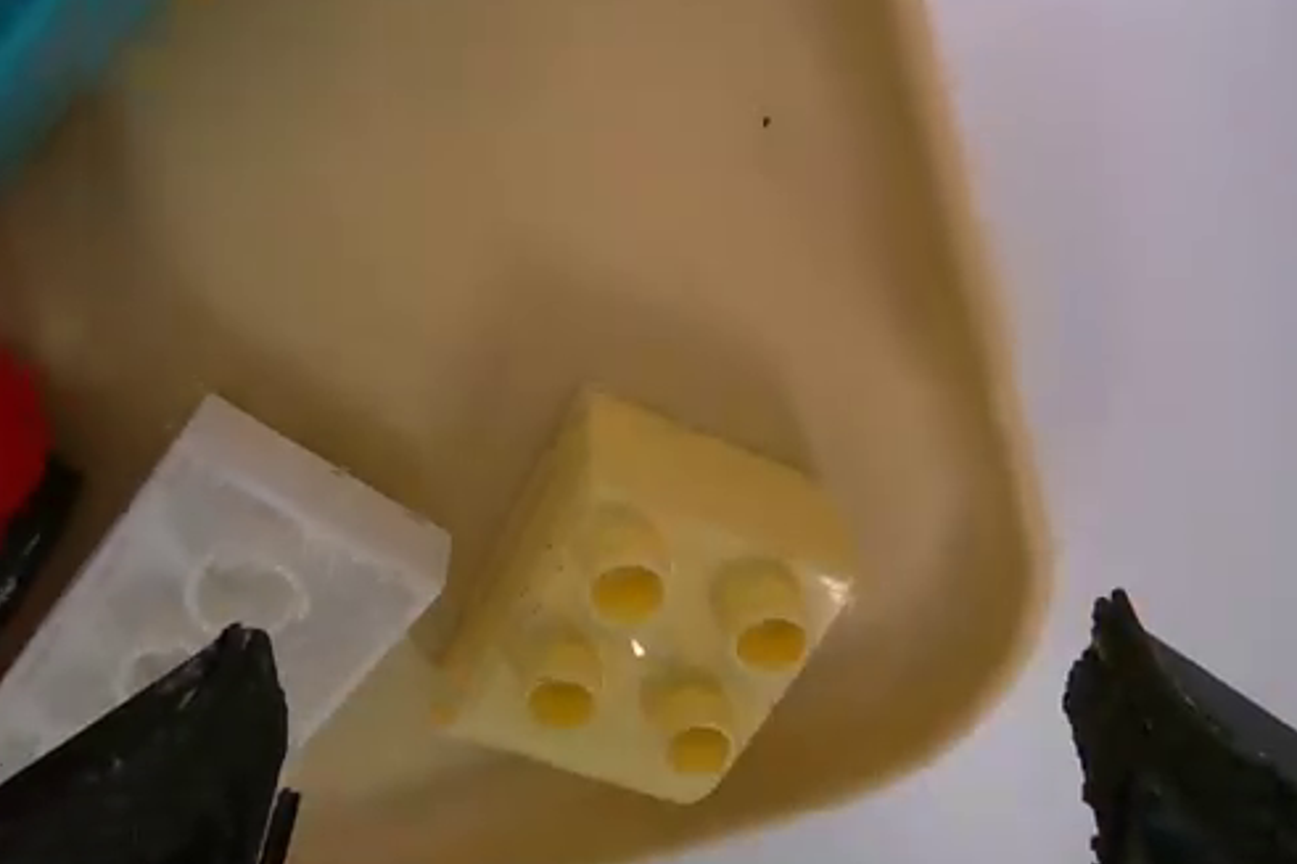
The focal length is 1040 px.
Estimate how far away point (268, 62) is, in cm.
10.3
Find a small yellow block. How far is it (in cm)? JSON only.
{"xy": [669, 579], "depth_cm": 10.9}
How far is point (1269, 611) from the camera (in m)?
0.143
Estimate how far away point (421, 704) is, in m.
0.140
